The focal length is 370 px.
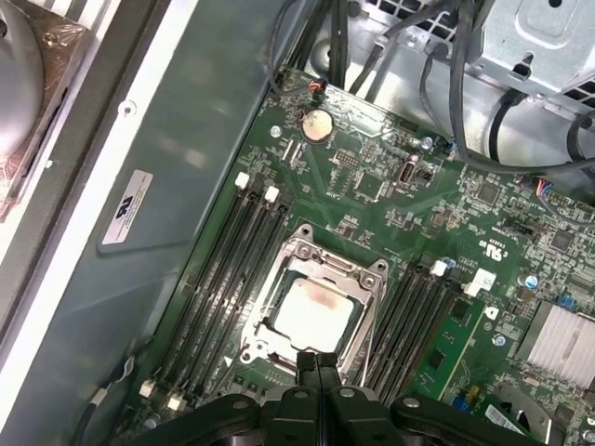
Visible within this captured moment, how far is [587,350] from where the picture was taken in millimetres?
235

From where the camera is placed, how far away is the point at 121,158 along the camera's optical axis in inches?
3.93

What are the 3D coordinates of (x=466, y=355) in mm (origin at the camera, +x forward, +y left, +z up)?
(246, -115, -86)

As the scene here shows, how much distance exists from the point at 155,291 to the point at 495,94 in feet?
0.869

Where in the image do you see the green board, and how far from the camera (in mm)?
[372,186], 246 mm

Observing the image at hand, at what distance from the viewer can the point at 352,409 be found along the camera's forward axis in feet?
0.332

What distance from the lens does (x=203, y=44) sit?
5.20 inches

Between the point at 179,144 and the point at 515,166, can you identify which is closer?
the point at 179,144

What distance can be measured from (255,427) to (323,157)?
0.179m

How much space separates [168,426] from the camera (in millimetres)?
91

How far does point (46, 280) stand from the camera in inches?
3.93

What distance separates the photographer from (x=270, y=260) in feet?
0.811

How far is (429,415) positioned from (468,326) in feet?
0.433

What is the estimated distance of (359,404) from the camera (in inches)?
4.09

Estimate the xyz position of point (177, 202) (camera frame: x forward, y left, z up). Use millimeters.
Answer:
(185, 59, 13)

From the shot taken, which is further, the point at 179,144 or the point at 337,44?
the point at 337,44

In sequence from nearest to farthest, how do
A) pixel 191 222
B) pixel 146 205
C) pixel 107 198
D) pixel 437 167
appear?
pixel 107 198 < pixel 146 205 < pixel 191 222 < pixel 437 167

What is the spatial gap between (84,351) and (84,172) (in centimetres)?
10.1

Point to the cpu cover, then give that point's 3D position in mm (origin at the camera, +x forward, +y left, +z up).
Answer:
[320, 263], at (242, -16, -24)
